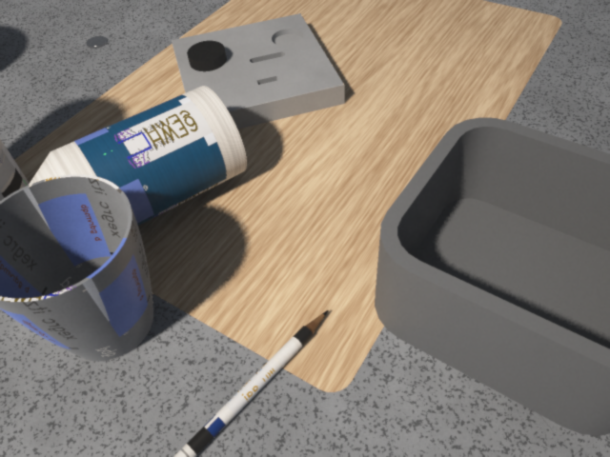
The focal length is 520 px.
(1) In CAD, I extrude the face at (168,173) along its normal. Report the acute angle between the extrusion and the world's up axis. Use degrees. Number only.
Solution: 67
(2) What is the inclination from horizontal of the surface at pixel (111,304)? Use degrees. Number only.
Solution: 83
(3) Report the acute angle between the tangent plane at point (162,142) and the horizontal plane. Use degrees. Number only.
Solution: 34
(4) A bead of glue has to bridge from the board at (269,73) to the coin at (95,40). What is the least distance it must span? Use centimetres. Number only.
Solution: 7.7
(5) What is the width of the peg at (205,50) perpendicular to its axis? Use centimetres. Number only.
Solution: 3.0
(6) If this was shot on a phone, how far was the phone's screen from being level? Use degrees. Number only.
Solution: 40
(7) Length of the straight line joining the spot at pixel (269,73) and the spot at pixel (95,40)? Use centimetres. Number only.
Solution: 19.0
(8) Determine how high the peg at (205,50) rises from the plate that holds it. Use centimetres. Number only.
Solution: 0.9
